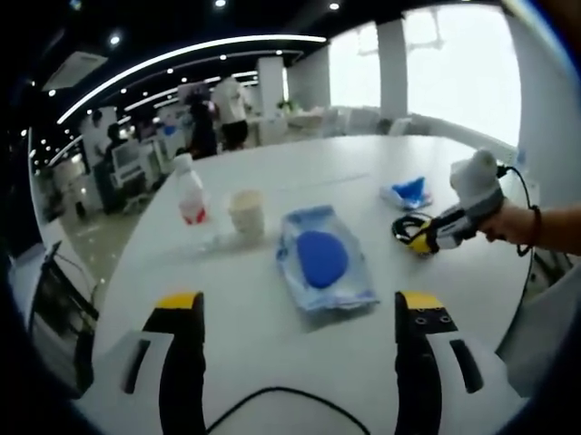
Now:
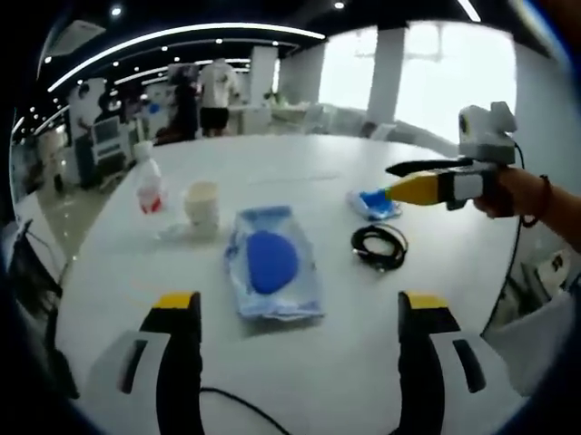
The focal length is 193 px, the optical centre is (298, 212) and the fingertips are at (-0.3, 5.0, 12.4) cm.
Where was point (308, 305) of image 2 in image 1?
[363, 294]
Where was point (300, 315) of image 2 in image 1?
[358, 303]
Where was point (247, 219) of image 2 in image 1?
[292, 222]
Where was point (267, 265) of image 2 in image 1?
[319, 262]
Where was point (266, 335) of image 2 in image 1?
[330, 325]
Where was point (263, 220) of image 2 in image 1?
[308, 221]
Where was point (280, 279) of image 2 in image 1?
[334, 273]
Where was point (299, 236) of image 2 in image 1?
[344, 232]
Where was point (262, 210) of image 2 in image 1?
[306, 211]
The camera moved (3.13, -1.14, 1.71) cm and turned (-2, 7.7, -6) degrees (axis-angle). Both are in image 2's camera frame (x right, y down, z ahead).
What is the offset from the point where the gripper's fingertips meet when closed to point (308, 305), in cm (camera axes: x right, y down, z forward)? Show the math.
Same point in image 1: (363, 294)
Lens distortion: too large to triangulate
Estimated depth ≈ 22.2 cm
Right of the camera ≈ 1.3 cm
Down from the camera ≈ 11.8 cm
From the fingertips = (right, down, depth) - fingertips = (1.3, 11.8, 22.2) - (-0.3, 5.0, 12.4) = (1.6, 6.8, 9.8) cm
Is that point where the fingertips would close? no
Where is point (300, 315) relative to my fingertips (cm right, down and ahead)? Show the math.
Same point in image 1: (358, 303)
Lens distortion: too large to triangulate
Estimated depth ≈ 20.4 cm
Right of the camera ≈ 0.3 cm
Down from the camera ≈ 12.1 cm
From the fingertips = (right, down, depth) - fingertips = (0.3, 12.1, 20.4) - (-0.3, 5.0, 12.4) = (0.6, 7.1, 8.0) cm
Is that point where the fingertips would close? no
